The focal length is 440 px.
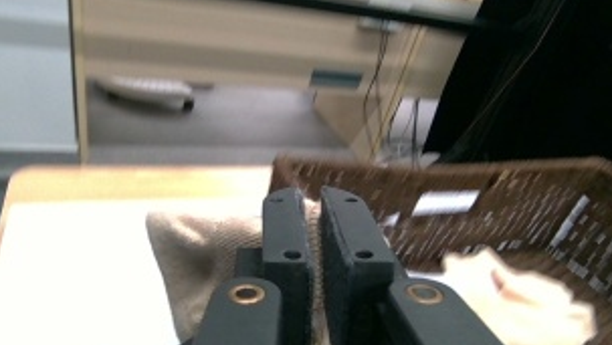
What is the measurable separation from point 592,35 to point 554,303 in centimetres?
140.6

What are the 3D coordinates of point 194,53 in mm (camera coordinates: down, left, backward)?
(-392, 369, -1441)

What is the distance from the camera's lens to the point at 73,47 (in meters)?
1.268

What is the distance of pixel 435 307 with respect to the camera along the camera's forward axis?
0.068 meters

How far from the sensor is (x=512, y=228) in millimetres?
488

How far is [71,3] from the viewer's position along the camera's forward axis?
1204mm

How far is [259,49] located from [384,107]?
61.6 cm

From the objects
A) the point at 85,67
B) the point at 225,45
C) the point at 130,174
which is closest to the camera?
the point at 130,174

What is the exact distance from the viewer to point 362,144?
2.000m

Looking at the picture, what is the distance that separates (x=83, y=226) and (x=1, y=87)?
1.163 meters

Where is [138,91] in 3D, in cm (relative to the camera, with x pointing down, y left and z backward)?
(-35.6, 74.2, -189.5)

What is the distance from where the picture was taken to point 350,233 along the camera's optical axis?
8.7 cm

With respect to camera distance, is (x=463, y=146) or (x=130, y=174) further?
(x=463, y=146)

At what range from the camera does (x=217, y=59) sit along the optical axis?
1.481 meters

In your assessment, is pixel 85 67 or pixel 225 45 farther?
pixel 225 45

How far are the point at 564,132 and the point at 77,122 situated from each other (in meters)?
1.631

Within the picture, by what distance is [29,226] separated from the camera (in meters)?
0.368

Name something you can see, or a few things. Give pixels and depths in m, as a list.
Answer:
- beige sock [190, 251]: 0.108 m
- basket [544, 200]: 0.486 m
